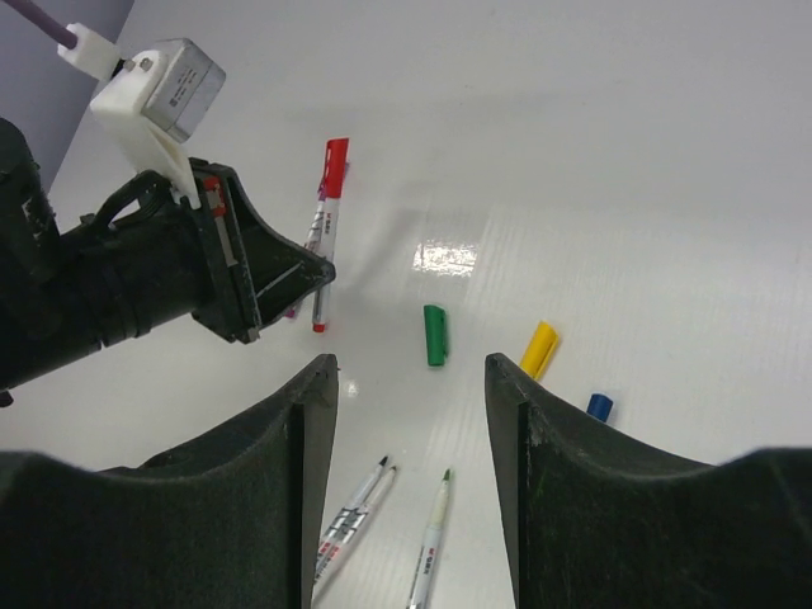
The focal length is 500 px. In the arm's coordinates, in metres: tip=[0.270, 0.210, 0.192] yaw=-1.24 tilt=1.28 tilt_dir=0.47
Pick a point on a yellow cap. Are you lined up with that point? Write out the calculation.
Yellow cap: at (542, 345)
Going straight down, the gripper lands at: (538, 430)
Gap right in the picture ~ 0.009 m
Gap up in the picture ~ 0.049 m
Picture right, in the arm's axes = (cos(yaw), sin(yaw)) = (cos(-1.24), sin(-1.24)) = (0.325, -0.946)
Picture up, in the arm's axes = (-sin(yaw), cos(yaw)) = (0.946, 0.325)
Move = gap right * picture right + gap up * picture up = 0.009 * (0.325, -0.946) + 0.049 * (0.946, 0.325) = (0.049, 0.007) m
Target = tip + move = (0.270, 0.210) + (0.049, 0.007) = (0.319, 0.217) m
Distance to move = sqrt(0.049**2 + 0.007**2) = 0.049 m
Lined up (within 0.02 m)? 0.049 >= 0.02, so no
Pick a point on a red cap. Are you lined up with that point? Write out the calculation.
Red cap: at (336, 146)
Going straight down, the gripper lands at: (538, 430)
Gap right in the picture ~ -0.141 m
Gap up in the picture ~ 0.238 m
Picture right, in the arm's axes = (cos(yaw), sin(yaw)) = (cos(-1.24), sin(-1.24)) = (0.325, -0.946)
Picture up, in the arm's axes = (-sin(yaw), cos(yaw)) = (0.946, 0.325)
Move = gap right * picture right + gap up * picture up = -0.141 * (0.325, -0.946) + 0.238 * (0.946, 0.325) = (0.179, 0.211) m
Target = tip + move = (0.270, 0.210) + (0.179, 0.211) = (0.449, 0.421) m
Distance to move = sqrt(0.179**2 + 0.211**2) = 0.277 m
Lined up (within 0.02 m)? 0.277 >= 0.02, so no
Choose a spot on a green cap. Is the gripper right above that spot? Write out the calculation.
Green cap: at (433, 314)
Going straight down, the gripper lands at: (538, 430)
Gap right in the picture ~ -0.062 m
Gap up in the picture ~ 0.079 m
Picture right, in the arm's axes = (cos(yaw), sin(yaw)) = (cos(-1.24), sin(-1.24)) = (0.325, -0.946)
Picture up, in the arm's axes = (-sin(yaw), cos(yaw)) = (0.946, 0.325)
Move = gap right * picture right + gap up * picture up = -0.062 * (0.325, -0.946) + 0.079 * (0.946, 0.325) = (0.055, 0.084) m
Target = tip + move = (0.270, 0.210) + (0.055, 0.084) = (0.325, 0.294) m
Distance to move = sqrt(0.055**2 + 0.084**2) = 0.100 m
Lined up (within 0.02 m)? 0.100 >= 0.02, so no
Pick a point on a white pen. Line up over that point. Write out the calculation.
White pen: at (429, 552)
Going straight down, the gripper lands at: (538, 430)
Gap right in the picture ~ -0.070 m
Gap up in the picture ~ -0.069 m
Picture right, in the arm's axes = (cos(yaw), sin(yaw)) = (cos(-1.24), sin(-1.24)) = (0.325, -0.946)
Picture up, in the arm's axes = (-sin(yaw), cos(yaw)) = (0.946, 0.325)
Move = gap right * picture right + gap up * picture up = -0.070 * (0.325, -0.946) + (-0.069) * (0.946, 0.325) = (-0.088, 0.044) m
Target = tip + move = (0.270, 0.210) + (-0.088, 0.044) = (0.182, 0.254) m
Distance to move = sqrt((-0.088)**2 + 0.044**2) = 0.098 m
Lined up already (within 0.02 m)? 0.098 >= 0.02, so no
